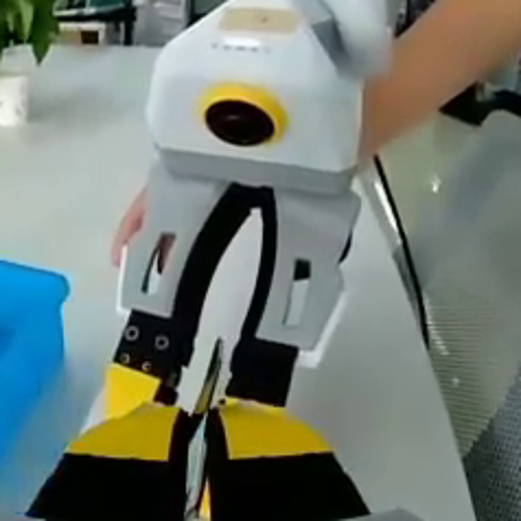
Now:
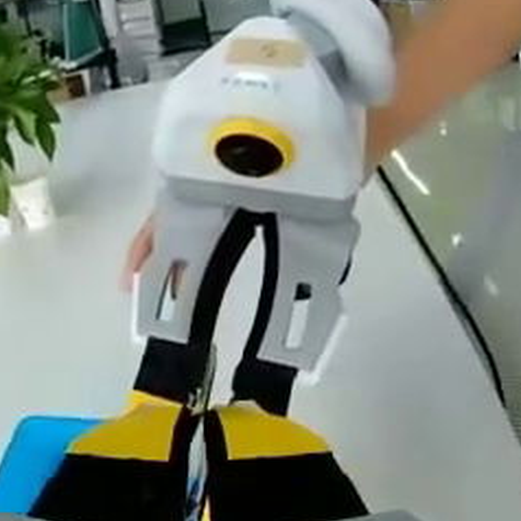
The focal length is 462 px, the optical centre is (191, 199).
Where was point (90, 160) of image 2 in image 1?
[81, 90]
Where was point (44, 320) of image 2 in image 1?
out of view
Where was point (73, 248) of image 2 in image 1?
[40, 150]
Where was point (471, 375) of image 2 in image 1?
[404, 344]
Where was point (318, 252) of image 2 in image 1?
moved
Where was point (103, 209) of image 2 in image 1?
[75, 126]
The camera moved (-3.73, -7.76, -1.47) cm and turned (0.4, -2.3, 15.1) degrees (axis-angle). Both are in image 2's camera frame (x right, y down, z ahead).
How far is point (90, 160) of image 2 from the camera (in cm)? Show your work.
Match in image 1: (81, 90)
Lens distortion: too large to triangulate
Depth ≈ 98.7 cm
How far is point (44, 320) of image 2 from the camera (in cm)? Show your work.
Match in image 1: out of view, so can't triangulate
Depth ≈ 47.7 cm
